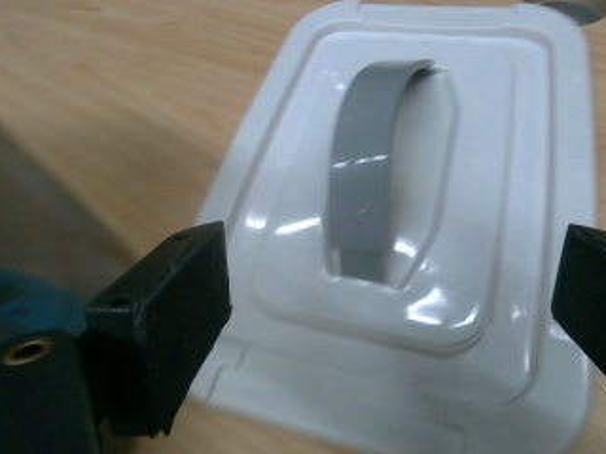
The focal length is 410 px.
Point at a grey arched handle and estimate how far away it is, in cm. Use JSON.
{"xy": [372, 171], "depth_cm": 15.3}
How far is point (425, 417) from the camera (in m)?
0.147
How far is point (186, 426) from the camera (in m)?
0.159
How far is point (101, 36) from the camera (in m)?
0.298
